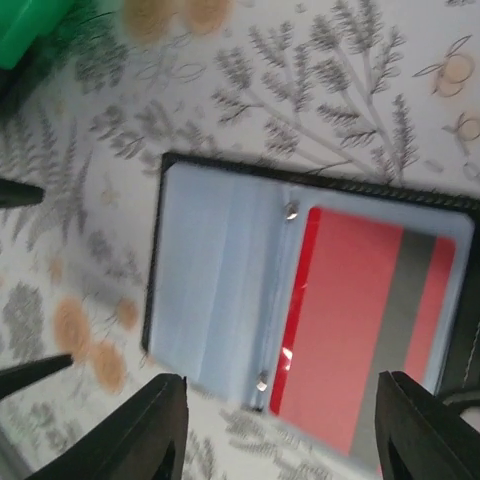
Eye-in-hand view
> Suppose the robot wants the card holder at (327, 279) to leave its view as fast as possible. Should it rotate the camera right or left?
left
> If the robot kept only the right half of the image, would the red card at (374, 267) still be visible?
yes
